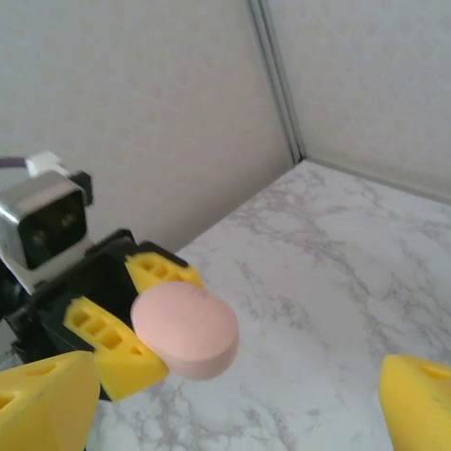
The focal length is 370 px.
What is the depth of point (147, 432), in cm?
52.3
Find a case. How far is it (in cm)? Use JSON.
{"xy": [185, 329], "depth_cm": 18.2}
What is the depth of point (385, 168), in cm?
77.8
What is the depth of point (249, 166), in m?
0.938
